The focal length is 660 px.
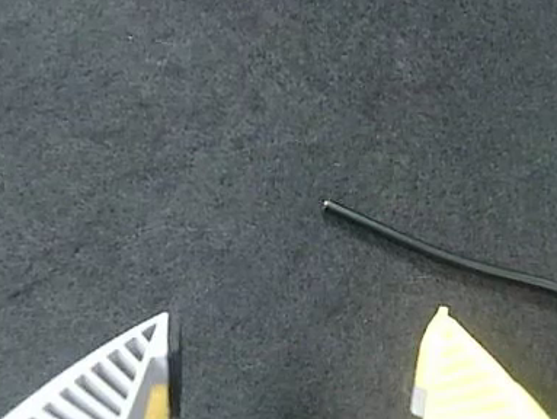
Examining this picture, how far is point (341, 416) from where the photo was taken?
6.91 inches

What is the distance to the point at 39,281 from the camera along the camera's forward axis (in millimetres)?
174

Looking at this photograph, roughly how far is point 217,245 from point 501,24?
0.125m

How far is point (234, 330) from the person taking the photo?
0.179 meters

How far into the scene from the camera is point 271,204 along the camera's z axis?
0.637ft

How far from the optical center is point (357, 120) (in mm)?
209

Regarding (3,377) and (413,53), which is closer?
(3,377)

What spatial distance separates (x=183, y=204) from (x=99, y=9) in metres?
0.072

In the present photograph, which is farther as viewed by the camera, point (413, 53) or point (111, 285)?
point (413, 53)

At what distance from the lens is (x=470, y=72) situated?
0.732 ft

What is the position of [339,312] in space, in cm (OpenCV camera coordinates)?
(1.7, 2.9, 18.6)

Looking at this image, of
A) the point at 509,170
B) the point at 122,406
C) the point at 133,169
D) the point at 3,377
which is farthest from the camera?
the point at 509,170

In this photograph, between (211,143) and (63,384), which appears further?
(211,143)

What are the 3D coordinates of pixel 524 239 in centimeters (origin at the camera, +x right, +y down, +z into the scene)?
(7.2, 0.9, 20.4)

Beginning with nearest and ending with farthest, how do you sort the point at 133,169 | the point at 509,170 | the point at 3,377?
the point at 3,377 → the point at 133,169 → the point at 509,170

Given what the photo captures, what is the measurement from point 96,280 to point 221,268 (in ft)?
0.114

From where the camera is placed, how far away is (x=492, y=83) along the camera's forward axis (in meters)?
0.223

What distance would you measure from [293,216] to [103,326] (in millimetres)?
62

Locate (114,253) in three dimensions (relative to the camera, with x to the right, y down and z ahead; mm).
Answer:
(-46, 12, 181)

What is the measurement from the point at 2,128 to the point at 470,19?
156 millimetres

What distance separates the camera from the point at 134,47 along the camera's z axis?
20.6 centimetres

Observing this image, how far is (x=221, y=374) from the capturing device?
0.174m

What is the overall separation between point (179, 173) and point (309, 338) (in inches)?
2.36
